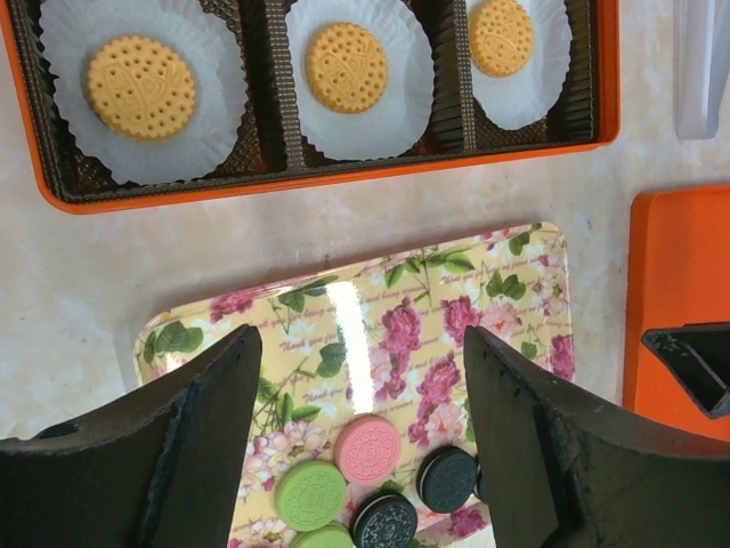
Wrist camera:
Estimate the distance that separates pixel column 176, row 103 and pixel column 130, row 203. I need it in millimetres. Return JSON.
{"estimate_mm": 68}
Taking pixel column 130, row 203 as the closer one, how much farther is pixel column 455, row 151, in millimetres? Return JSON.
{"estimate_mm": 90}
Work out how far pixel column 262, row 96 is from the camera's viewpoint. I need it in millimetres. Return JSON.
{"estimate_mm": 249}
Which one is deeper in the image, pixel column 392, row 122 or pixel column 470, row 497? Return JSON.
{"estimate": "pixel column 470, row 497"}
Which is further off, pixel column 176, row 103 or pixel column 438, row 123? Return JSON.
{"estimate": "pixel column 438, row 123"}
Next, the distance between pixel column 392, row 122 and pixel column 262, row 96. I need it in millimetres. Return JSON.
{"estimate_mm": 82}
